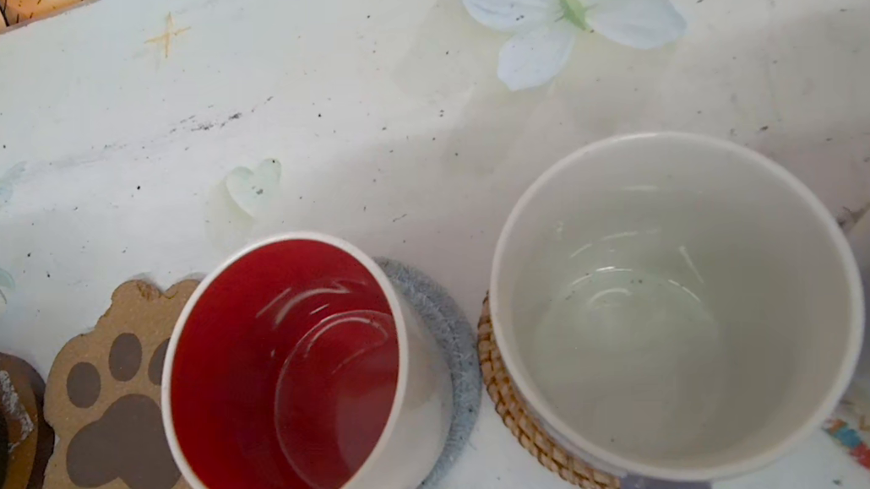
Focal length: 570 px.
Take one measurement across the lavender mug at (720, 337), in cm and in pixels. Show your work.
Actual span ≈ 8.2 cm
Edge pixels: (561, 445), (851, 250)
Span in the image = sqrt((851 - 561)^2 + (445 - 250)^2) = 349 px
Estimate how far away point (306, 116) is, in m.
0.317
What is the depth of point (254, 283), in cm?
20.9
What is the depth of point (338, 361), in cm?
25.6
